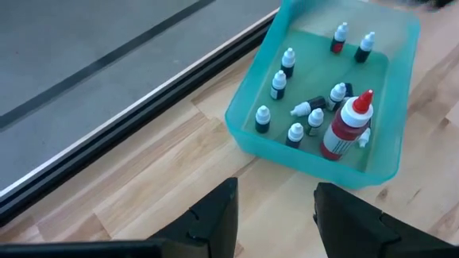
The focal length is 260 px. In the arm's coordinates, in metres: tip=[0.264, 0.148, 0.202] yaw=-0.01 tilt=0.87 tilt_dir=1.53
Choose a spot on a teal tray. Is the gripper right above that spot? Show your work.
Teal tray: at (307, 20)
Going straight down, the gripper lands at: (259, 252)
Gap right in the picture ≈ 0.077 m
Gap up in the picture ≈ 0.341 m
Picture right, in the arm's axes = (cos(yaw), sin(yaw)) = (cos(-0.01), sin(-0.01)) = (1.000, -0.010)
Picture up, in the arm's axes = (-sin(yaw), cos(yaw)) = (0.010, 1.000)
Move = gap right · picture right + gap up · picture up = 0.077 · (1.000, -0.010) + 0.341 · (0.010, 1.000) = (0.080, 0.340) m
Goal = tip + move = (0.264, 0.148) + (0.080, 0.340) = (0.344, 0.488) m
Length of the move = √(0.080² + 0.340²) = 0.349 m
Lined up (within 0.02 m)? 0.349 ≥ 0.02, so no
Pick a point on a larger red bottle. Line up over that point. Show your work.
Larger red bottle: at (348, 126)
Going straight down, the gripper lands at: (259, 252)
Gap right in the picture ≈ 0.085 m
Gap up in the picture ≈ 0.107 m
Picture right, in the arm's axes = (cos(yaw), sin(yaw)) = (cos(-0.01), sin(-0.01)) = (1.000, -0.010)
Picture up, in the arm's axes = (-sin(yaw), cos(yaw)) = (0.010, 1.000)
Move = gap right · picture right + gap up · picture up = 0.085 · (1.000, -0.010) + 0.107 · (0.010, 1.000) = (0.086, 0.106) m
Goal = tip + move = (0.264, 0.148) + (0.086, 0.106) = (0.350, 0.254) m
Length of the move = √(0.086² + 0.106²) = 0.136 m
Already lined up (within 0.02 m)? 0.136 ≥ 0.02, so no
